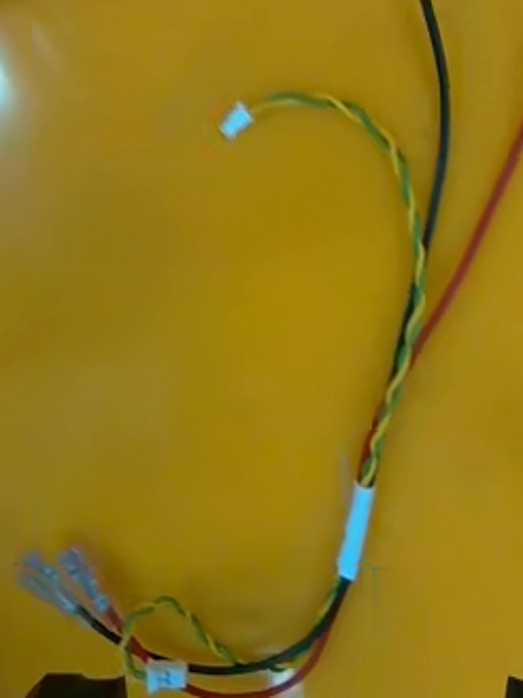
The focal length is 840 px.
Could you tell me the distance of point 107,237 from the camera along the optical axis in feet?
0.567

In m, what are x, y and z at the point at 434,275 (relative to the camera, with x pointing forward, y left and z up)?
(0.166, -0.035, 0.015)

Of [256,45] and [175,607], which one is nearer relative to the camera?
[256,45]

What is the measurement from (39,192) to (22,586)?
9.8cm

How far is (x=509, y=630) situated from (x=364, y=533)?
4.3 cm

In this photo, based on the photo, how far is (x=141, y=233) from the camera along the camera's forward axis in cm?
17.1

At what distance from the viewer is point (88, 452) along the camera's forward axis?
0.633ft

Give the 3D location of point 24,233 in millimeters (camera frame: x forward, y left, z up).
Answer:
(175, 49, 24)

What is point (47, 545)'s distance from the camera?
0.205 m

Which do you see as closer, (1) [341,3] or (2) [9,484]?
(1) [341,3]

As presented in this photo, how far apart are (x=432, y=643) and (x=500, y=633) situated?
1.6 centimetres

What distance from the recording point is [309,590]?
0.199m

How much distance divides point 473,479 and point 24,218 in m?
0.110

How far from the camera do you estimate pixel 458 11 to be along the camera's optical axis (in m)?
0.146

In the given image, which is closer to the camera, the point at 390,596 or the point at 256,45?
the point at 256,45

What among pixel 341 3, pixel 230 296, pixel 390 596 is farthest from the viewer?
pixel 390 596

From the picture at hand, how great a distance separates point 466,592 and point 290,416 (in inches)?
2.34

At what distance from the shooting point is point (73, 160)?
16.7 cm

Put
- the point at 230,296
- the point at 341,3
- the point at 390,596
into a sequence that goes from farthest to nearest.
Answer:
1. the point at 390,596
2. the point at 230,296
3. the point at 341,3

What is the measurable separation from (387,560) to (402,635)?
0.070 feet

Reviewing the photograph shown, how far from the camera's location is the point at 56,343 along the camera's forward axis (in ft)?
0.603

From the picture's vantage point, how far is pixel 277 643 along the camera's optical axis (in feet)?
0.678

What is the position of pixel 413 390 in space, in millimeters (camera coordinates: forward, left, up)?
(176, -32, -9)
